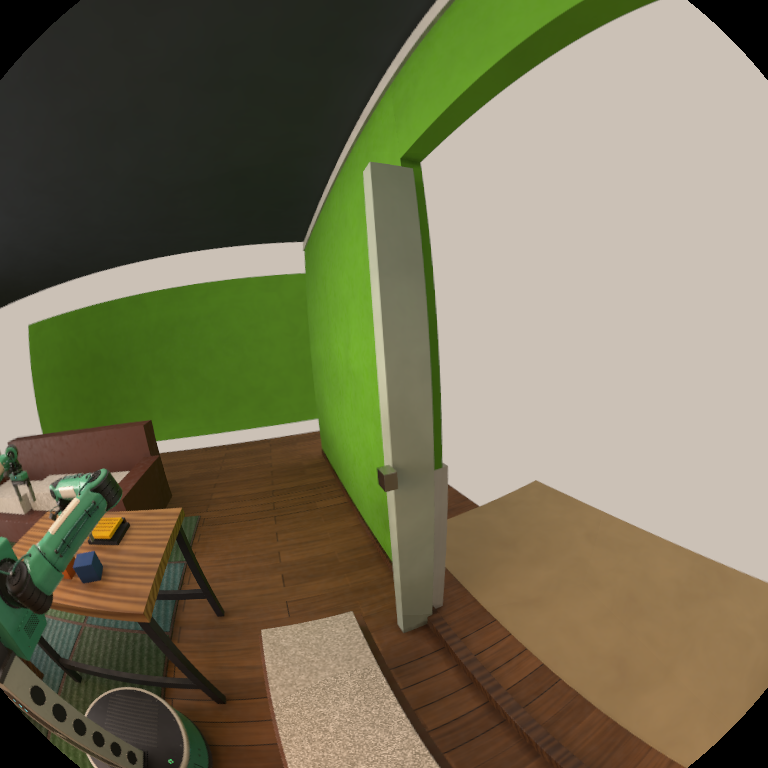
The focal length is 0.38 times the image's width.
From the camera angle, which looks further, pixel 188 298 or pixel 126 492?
pixel 188 298

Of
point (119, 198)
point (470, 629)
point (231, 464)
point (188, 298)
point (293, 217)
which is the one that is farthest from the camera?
point (188, 298)

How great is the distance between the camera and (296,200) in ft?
7.799

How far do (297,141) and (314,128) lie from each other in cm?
18.0

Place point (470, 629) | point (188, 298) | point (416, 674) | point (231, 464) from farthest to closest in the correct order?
point (188, 298) > point (231, 464) > point (470, 629) > point (416, 674)

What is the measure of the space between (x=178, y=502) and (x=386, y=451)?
9.849 ft

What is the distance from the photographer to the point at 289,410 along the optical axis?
5.737 metres

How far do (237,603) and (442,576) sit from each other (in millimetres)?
1345

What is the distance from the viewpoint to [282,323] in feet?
17.956

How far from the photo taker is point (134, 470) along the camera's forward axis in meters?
1.880

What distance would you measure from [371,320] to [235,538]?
2.170m

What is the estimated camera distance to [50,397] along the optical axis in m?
3.476

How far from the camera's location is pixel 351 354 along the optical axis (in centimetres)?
199.8

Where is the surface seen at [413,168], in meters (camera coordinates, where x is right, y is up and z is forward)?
(0.125, 0.916, 1.018)

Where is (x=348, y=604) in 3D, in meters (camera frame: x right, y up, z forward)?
(-0.222, -1.379, 1.478)

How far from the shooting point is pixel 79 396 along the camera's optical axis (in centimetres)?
385.2

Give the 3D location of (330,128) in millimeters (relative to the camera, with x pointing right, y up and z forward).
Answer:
(-343, 1639, 1371)

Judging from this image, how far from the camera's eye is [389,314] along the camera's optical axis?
978 mm

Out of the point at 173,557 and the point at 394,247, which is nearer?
the point at 394,247

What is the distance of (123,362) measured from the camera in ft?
13.996

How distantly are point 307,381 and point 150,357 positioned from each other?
333.9 centimetres

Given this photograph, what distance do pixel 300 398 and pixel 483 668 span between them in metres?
5.476

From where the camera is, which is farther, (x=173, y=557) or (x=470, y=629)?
(x=173, y=557)
